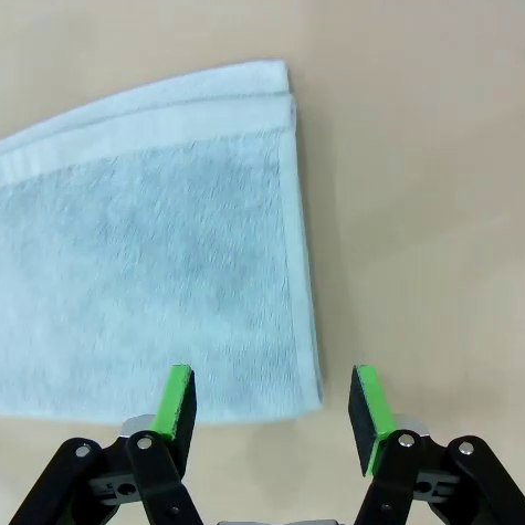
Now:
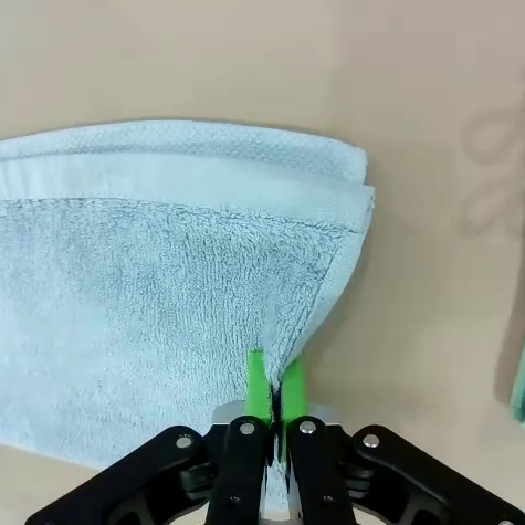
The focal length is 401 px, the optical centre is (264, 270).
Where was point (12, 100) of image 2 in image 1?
[133, 74]
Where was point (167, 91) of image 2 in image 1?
[291, 45]
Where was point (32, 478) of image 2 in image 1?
hidden
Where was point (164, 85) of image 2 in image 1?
[287, 41]
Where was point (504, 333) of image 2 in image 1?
out of view
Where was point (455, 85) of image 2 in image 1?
[512, 17]
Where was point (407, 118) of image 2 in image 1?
[485, 46]
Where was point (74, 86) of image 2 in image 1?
[200, 53]
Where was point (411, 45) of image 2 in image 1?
out of view
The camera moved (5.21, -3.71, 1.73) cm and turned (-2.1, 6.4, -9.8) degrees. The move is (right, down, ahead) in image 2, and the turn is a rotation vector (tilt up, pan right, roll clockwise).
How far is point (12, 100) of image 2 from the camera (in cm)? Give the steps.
Same point in image 1: (133, 74)
Lens distortion: too large to triangulate
Estimated depth: about 15.2 cm
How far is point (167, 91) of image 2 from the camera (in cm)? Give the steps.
Same point in image 1: (291, 45)
Lens distortion: too large to triangulate
Estimated depth: about 14.8 cm
